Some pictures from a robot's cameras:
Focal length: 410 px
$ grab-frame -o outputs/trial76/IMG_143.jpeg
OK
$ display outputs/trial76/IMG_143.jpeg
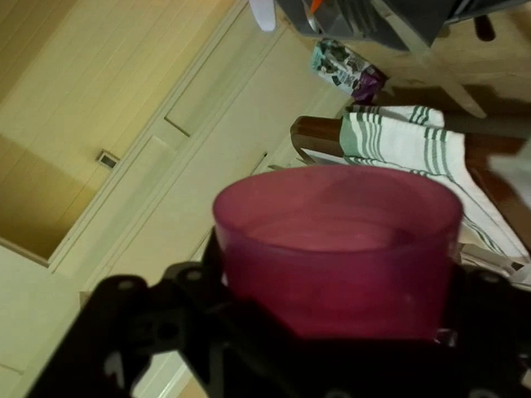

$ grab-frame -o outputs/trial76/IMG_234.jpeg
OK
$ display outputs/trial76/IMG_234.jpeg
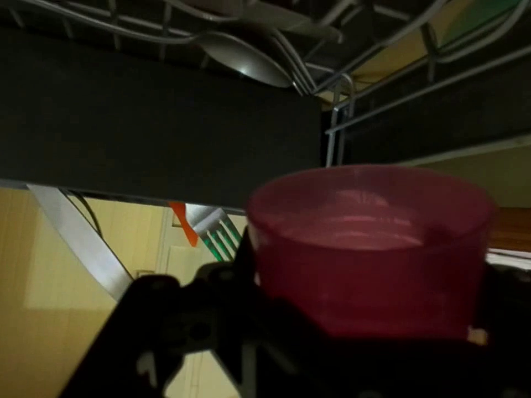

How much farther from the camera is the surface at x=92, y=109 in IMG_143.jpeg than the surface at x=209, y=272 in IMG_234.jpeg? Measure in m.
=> 2.39
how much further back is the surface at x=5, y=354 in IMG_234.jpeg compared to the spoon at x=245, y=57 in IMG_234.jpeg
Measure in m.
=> 2.14
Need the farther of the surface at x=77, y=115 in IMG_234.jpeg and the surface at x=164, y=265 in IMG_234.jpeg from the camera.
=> surface at x=164, y=265 in IMG_234.jpeg
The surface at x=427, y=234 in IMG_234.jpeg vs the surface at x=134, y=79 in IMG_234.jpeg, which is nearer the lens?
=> surface at x=427, y=234 in IMG_234.jpeg
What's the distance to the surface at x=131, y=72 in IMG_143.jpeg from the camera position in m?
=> 2.57
